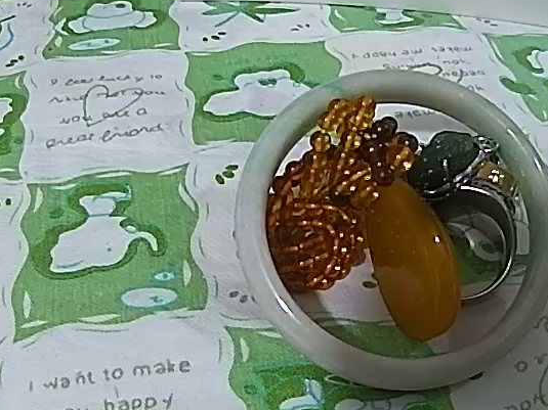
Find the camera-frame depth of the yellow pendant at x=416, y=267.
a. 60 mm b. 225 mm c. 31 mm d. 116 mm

d.

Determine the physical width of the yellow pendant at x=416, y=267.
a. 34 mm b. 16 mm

b.

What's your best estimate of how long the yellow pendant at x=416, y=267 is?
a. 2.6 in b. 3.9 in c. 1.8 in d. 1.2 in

d.

